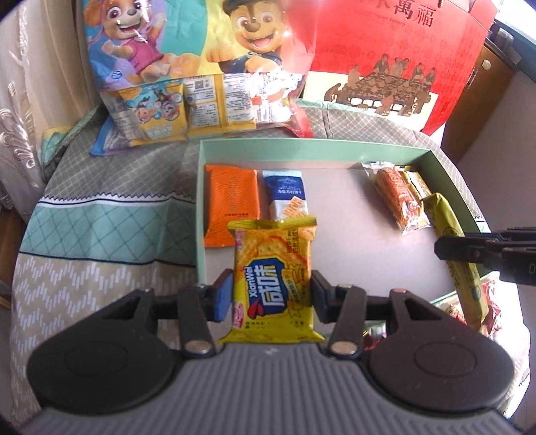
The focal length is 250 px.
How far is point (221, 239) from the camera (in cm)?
26.7
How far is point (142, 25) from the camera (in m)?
0.23
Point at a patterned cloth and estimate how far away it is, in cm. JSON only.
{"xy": [112, 224], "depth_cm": 26.9}
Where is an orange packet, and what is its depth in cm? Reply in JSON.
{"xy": [233, 198], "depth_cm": 29.0}
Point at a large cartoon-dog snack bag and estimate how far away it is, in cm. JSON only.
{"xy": [177, 68], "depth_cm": 28.4}
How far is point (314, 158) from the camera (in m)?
0.35
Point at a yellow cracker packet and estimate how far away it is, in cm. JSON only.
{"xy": [272, 306], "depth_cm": 13.1}
